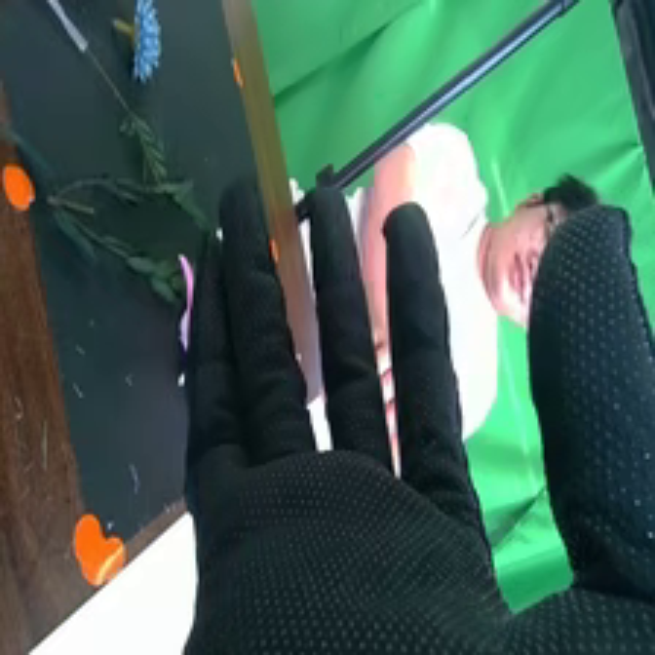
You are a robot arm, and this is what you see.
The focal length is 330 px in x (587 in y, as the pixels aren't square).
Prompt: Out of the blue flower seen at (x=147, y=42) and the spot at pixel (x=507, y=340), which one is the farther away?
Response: spot at pixel (x=507, y=340)

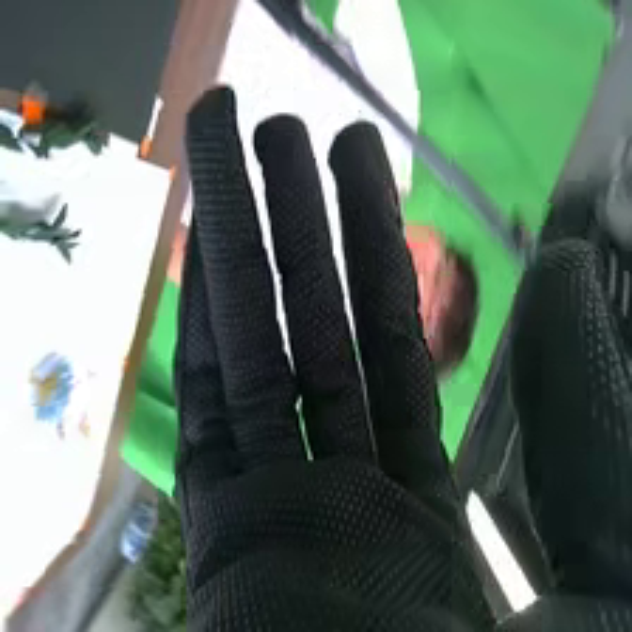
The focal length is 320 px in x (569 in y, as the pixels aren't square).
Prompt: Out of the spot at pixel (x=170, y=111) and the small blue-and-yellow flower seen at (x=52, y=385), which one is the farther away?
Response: spot at pixel (x=170, y=111)

